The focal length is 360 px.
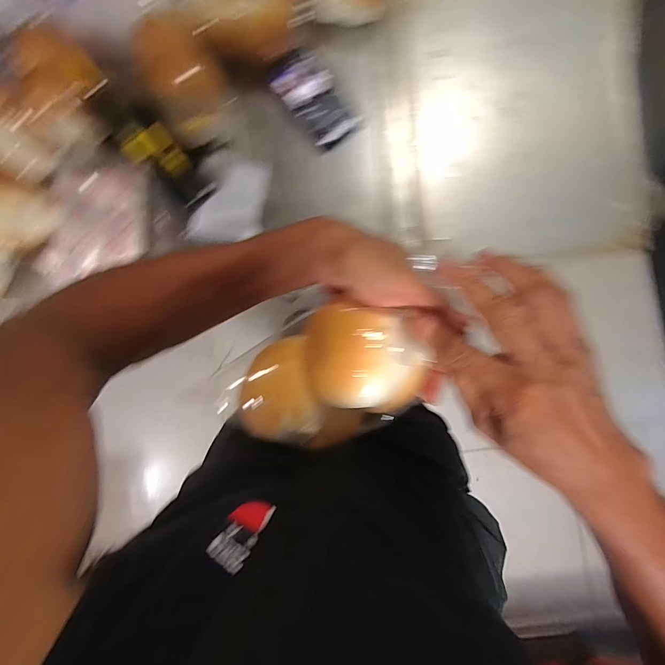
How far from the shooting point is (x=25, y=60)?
1.811ft

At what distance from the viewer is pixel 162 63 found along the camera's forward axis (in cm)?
54.3

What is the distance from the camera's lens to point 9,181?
57.5cm

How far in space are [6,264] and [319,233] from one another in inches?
24.67

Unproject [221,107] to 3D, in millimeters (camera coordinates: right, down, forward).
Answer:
(-176, -355, 568)

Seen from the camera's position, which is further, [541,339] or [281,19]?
[281,19]

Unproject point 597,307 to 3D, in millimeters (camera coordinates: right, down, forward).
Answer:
(1022, -96, 1391)

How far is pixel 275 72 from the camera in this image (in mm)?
583

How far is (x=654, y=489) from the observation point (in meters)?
0.231

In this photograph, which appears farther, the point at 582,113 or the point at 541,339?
the point at 582,113

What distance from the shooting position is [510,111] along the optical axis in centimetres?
58.4

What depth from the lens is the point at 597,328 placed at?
1409 millimetres

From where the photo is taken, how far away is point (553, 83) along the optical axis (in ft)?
1.895

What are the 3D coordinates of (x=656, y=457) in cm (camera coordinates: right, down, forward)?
(124.5, 48.2, 138.7)

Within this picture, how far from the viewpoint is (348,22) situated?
1.853ft

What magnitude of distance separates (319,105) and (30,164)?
47.4 centimetres

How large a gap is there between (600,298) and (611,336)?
154 millimetres

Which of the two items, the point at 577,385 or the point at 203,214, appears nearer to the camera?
the point at 577,385

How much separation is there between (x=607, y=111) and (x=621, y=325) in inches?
41.13

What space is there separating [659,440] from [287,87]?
1.717m

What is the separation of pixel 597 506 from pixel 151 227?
2.179 feet
